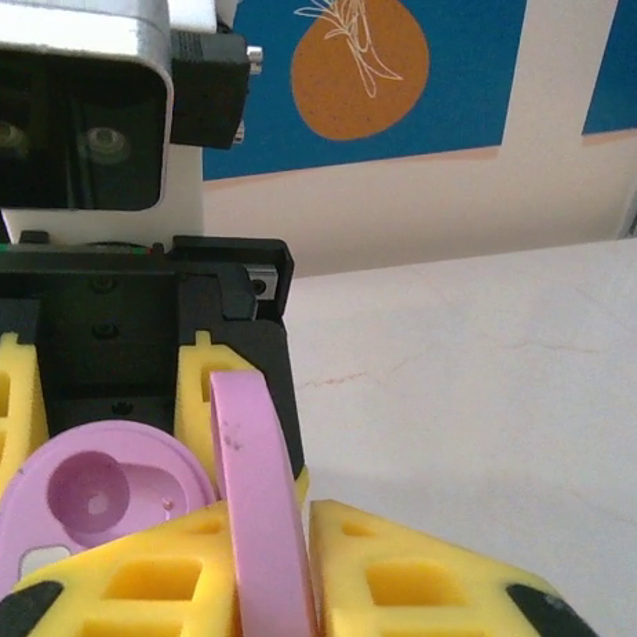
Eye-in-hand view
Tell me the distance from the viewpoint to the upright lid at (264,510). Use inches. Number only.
2.7
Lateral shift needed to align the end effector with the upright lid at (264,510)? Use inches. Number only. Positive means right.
-0.1
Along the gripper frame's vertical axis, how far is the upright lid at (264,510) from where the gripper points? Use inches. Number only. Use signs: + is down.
-0.9
